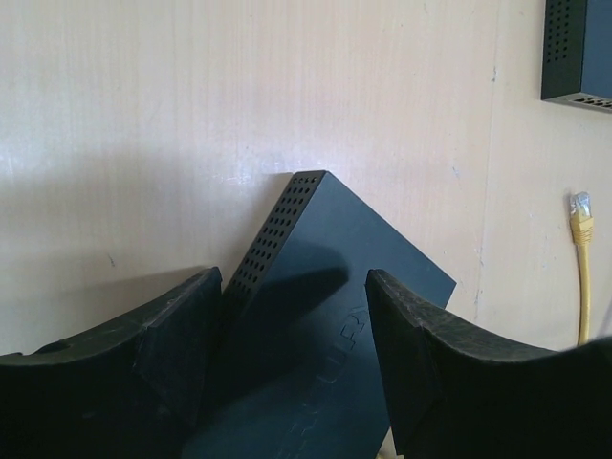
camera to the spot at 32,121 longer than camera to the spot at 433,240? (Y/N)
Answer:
N
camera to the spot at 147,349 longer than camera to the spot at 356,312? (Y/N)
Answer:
N
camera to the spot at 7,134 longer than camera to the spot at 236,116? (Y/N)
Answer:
N
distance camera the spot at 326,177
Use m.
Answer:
~0.145 m
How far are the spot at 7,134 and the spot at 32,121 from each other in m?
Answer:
~0.008 m
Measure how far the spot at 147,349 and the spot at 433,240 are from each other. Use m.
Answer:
~0.172 m
